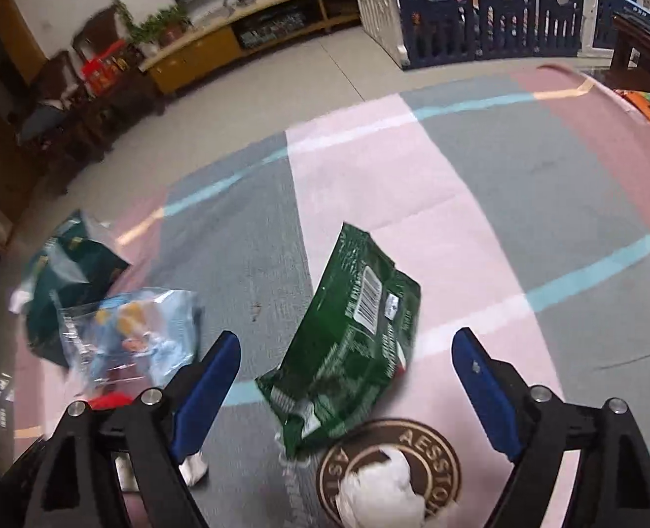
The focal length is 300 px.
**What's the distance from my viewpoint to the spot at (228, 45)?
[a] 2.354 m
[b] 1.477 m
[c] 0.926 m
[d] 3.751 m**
[b] 1.477 m

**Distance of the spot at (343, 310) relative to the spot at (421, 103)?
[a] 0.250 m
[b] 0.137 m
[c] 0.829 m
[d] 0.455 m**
[a] 0.250 m

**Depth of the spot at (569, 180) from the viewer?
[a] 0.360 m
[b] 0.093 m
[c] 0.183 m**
[c] 0.183 m

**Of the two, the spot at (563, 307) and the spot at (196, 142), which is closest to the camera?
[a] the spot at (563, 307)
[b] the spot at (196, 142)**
[a] the spot at (563, 307)

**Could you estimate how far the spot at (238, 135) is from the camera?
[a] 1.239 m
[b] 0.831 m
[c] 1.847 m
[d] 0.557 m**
[a] 1.239 m

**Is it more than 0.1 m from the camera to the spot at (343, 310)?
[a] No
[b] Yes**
[b] Yes

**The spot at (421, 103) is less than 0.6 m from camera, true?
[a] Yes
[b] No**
[a] Yes

